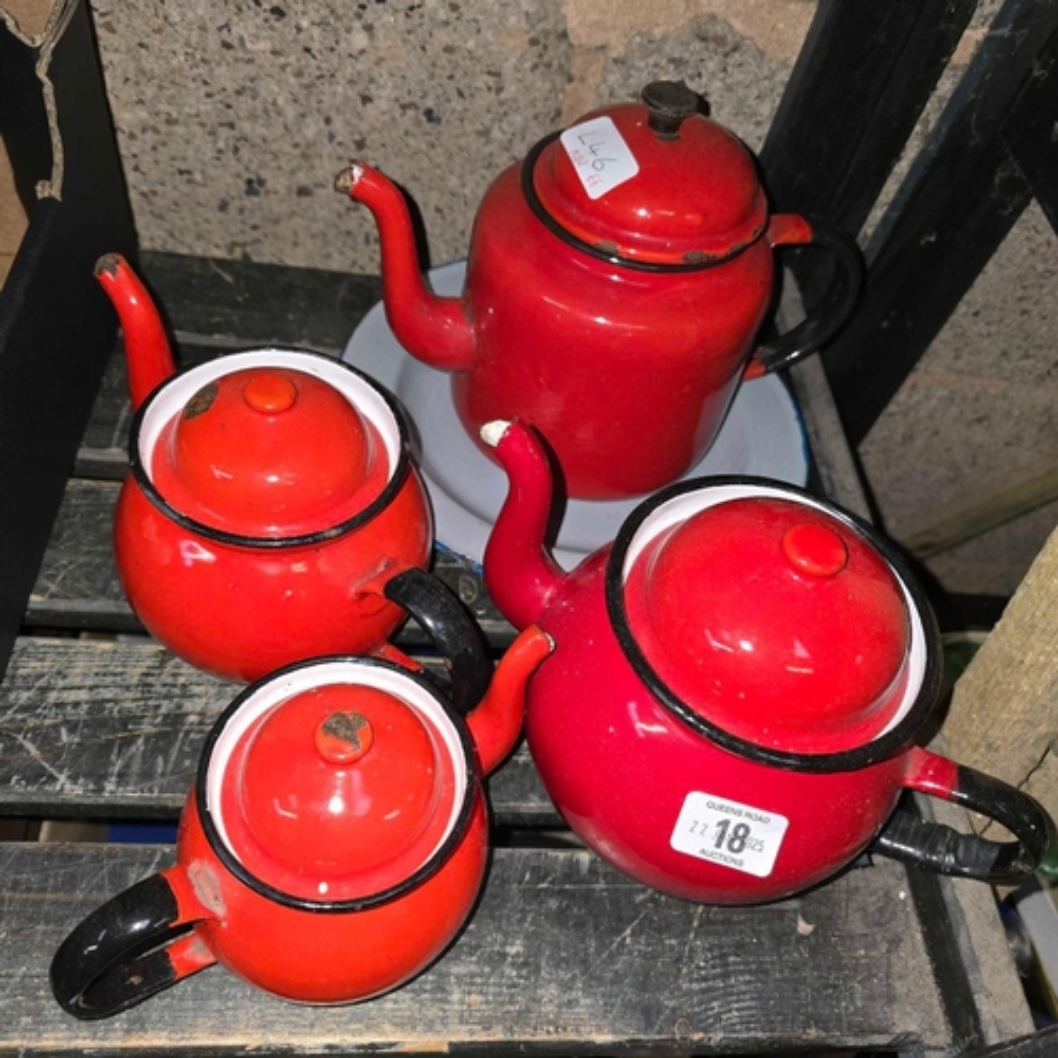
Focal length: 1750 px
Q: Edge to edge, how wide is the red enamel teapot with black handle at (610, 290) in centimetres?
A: 20.2 centimetres
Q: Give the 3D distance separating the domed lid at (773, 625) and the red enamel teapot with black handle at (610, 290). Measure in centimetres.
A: 18.1 centimetres
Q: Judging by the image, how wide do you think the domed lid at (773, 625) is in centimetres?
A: 10.9 centimetres
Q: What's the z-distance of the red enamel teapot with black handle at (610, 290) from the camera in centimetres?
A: 74.4 centimetres
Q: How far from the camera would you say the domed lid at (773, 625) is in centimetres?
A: 63.9 centimetres
